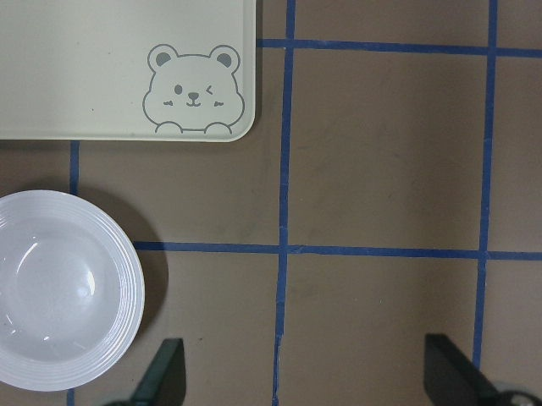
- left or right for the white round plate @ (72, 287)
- left
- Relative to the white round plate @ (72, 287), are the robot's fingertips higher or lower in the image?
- lower
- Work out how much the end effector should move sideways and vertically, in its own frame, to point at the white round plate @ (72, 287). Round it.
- left by 0.24 m; down by 0.06 m
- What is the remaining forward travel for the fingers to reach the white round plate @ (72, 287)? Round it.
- 0.28 m
